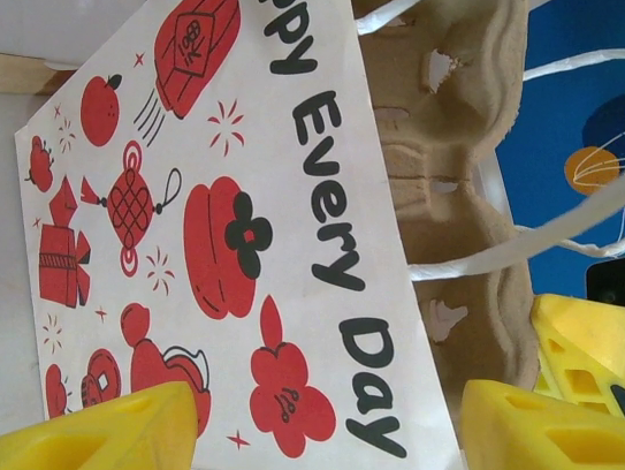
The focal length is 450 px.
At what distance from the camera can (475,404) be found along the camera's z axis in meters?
0.085

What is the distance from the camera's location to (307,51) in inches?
5.46

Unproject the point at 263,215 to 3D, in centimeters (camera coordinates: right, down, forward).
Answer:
(-1.7, -0.6, 15.3)

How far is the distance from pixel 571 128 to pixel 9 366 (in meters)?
0.635

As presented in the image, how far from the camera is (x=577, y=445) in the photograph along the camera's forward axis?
2.79 inches

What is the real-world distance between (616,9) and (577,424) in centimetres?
64.4

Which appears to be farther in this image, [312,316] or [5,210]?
[5,210]

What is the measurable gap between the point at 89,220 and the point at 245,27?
142 millimetres

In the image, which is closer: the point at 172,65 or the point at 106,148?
the point at 172,65

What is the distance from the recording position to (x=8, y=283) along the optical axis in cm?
28.4

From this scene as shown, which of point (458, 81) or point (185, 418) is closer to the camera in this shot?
point (185, 418)

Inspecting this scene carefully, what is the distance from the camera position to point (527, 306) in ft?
0.546

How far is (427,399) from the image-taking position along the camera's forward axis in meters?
0.121

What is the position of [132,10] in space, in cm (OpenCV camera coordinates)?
(-14.8, -18.5, 37.3)

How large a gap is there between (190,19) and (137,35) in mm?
39

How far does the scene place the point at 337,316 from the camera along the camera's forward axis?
0.134m

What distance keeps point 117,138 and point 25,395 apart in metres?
0.175

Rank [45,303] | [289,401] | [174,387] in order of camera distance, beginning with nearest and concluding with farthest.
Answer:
[174,387], [289,401], [45,303]

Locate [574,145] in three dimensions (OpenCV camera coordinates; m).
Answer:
(0.338, -0.115, 0.573)

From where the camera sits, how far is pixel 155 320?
0.199 metres

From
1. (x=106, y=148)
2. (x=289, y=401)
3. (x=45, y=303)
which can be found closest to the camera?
(x=289, y=401)

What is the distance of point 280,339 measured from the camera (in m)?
0.149

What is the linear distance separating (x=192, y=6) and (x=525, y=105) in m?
0.554
